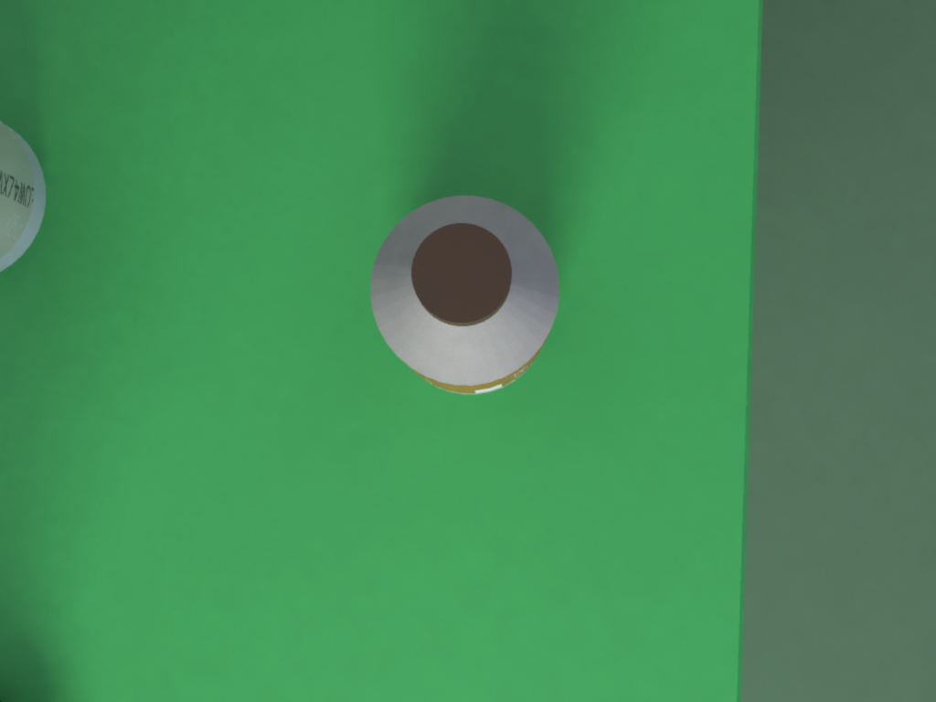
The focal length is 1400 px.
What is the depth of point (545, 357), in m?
0.564
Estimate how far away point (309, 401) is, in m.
0.565
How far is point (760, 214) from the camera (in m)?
1.180
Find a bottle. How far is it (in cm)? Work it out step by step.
Position in the image: (465, 292)
Edges: (393, 228), (539, 353)
Span in the image = sqrt((539 - 393)^2 + (353 - 228)^2) = 192 px
Actual span ≈ 6.3 cm
Depth = focal length * actual span / span in the image = 1400 * 6.3 / 192 = 45.9 cm
